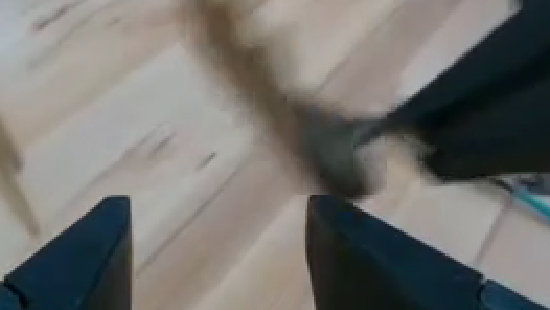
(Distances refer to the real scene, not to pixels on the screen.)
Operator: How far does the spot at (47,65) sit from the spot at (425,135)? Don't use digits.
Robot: thirty-two centimetres
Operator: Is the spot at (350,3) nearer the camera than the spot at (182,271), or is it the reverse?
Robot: the spot at (182,271)
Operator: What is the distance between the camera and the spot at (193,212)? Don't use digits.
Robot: thirty-five centimetres
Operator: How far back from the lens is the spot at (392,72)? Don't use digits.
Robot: forty-six centimetres
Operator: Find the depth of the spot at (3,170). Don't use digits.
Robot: thirty-four centimetres
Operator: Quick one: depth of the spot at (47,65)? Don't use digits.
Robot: forty-one centimetres
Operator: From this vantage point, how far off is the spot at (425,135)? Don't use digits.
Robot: fourteen centimetres
